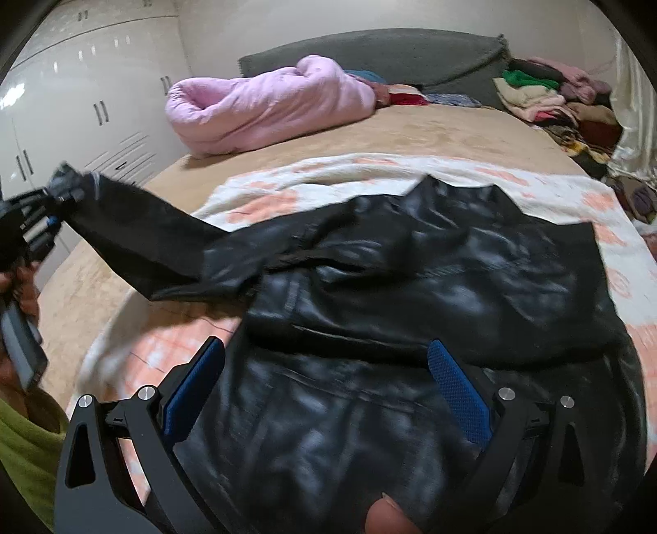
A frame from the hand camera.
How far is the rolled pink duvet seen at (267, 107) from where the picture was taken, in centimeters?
around 76.3 cm

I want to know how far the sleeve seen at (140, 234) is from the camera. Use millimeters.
around 252 mm

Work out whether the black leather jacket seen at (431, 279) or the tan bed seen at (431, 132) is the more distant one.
the tan bed

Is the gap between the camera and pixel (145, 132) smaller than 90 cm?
no

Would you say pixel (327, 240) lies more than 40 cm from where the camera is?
no

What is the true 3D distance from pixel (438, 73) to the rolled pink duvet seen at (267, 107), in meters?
around 1.369 m

